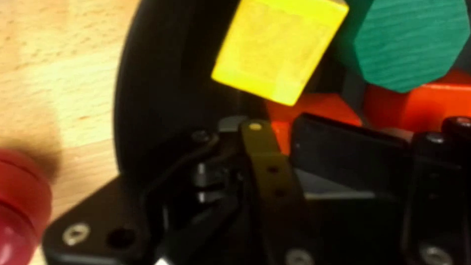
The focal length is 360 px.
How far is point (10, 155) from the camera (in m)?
0.16
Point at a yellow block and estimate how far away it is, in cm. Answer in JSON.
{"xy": [279, 38], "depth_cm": 12.5}
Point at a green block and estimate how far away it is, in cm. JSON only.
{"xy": [416, 30], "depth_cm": 12.9}
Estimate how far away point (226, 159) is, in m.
0.11
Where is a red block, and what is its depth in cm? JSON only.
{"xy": [317, 108], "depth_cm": 15.2}
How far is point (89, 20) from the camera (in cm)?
15.3
